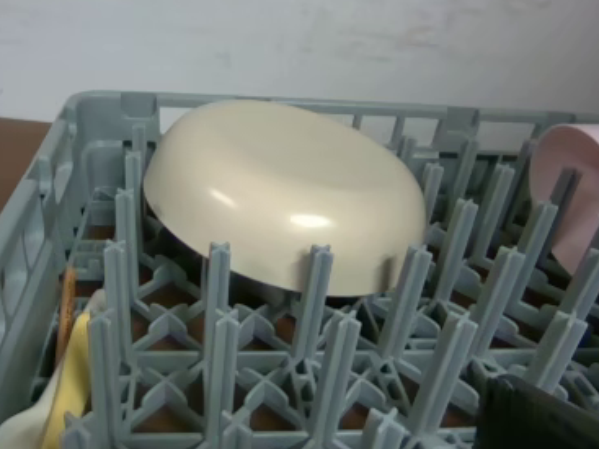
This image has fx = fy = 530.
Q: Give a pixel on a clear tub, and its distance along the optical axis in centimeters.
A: I don't see any clear tub in this image.
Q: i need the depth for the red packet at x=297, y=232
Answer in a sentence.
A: No red packet in view, so I can't say.
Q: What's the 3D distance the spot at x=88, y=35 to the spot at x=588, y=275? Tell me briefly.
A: 50.8cm
